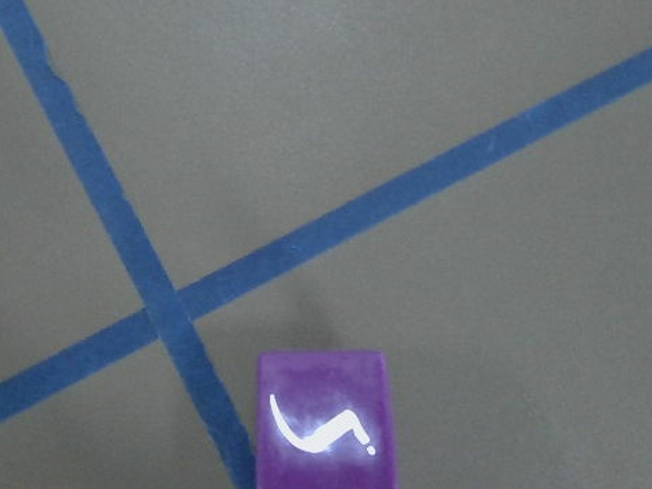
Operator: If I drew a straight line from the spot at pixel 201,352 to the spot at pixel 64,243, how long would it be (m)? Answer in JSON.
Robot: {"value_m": 0.05}
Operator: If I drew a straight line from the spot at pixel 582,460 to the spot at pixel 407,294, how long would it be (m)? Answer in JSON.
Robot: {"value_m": 0.07}
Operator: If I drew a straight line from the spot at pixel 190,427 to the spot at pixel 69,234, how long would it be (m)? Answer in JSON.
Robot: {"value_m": 0.07}
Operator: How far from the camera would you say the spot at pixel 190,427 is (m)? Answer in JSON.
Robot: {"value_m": 0.18}
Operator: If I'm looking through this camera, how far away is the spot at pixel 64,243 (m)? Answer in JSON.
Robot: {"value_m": 0.19}
